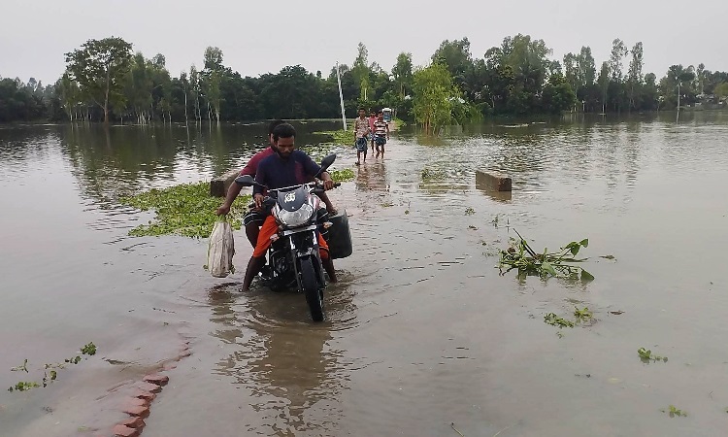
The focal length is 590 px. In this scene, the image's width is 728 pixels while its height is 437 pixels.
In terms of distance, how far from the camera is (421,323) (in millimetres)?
5246

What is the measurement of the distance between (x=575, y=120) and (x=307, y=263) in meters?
64.7

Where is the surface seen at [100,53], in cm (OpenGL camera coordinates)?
(-3400, 2123, -7644)

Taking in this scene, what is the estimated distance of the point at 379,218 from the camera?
9.96 meters

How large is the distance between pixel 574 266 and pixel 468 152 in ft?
53.5

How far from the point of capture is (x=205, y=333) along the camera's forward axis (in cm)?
517

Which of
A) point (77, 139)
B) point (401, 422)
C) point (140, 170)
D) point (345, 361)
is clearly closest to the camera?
point (401, 422)

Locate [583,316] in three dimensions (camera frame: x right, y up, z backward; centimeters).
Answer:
(196, -87, -529)

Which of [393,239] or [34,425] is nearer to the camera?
[34,425]

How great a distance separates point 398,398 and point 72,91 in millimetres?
87226

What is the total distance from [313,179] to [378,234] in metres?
2.73

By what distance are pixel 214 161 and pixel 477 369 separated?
1976cm

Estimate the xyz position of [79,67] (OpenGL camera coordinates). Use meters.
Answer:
(-36.34, 19.25, -75.56)

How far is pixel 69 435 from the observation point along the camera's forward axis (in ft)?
11.5

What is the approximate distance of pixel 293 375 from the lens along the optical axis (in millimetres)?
4316

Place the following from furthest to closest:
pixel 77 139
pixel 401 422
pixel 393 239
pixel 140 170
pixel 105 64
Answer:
1. pixel 105 64
2. pixel 77 139
3. pixel 140 170
4. pixel 393 239
5. pixel 401 422

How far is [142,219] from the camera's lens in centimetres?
1024

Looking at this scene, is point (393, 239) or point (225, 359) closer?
point (225, 359)

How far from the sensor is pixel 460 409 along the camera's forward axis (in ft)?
12.3

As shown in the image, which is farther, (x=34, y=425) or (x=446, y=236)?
(x=446, y=236)

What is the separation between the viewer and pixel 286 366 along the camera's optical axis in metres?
4.46

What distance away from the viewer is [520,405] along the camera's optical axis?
12.4 ft

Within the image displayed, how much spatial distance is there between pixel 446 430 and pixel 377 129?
1763 centimetres
